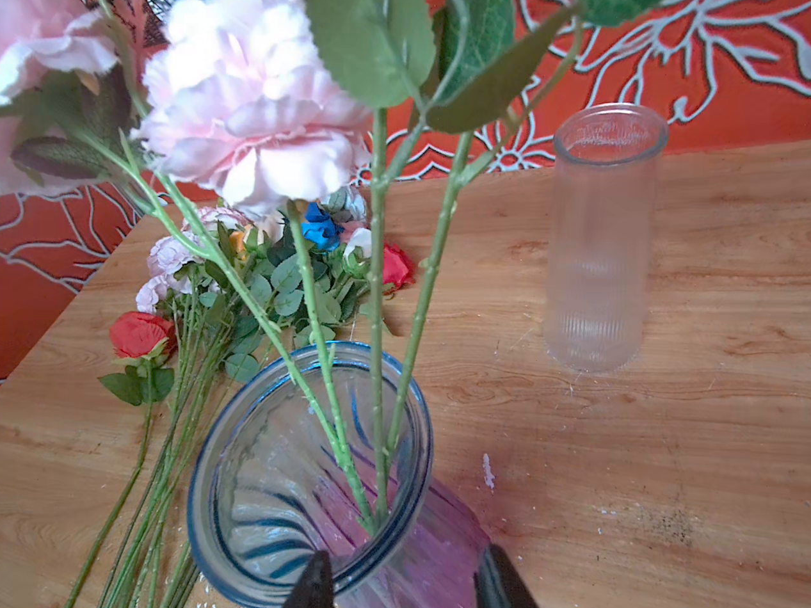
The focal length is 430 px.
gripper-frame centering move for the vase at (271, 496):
0.059 m to the left, 0.064 m down
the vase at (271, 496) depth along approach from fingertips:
0.077 m
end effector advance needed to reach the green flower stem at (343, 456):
0.092 m
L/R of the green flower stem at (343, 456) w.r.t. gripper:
left
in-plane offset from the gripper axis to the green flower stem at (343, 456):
0.028 m to the left, 0.056 m down
